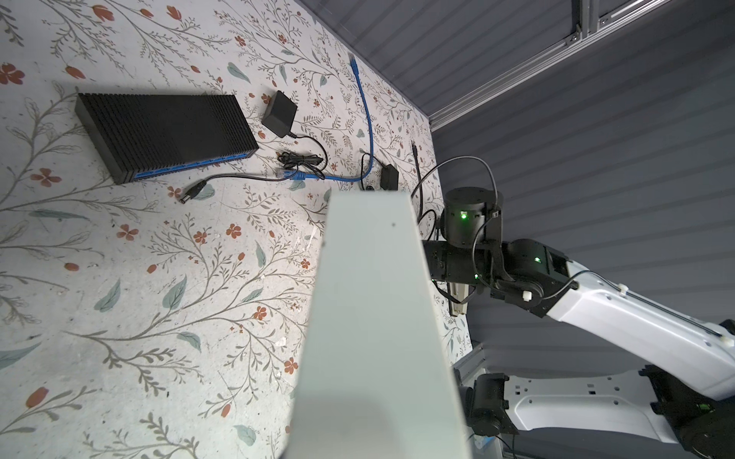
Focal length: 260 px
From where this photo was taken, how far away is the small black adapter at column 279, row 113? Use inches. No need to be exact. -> The small black adapter at column 279, row 113 sits about 14 in away.
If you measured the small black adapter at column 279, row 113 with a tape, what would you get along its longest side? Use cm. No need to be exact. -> Maybe 5 cm.
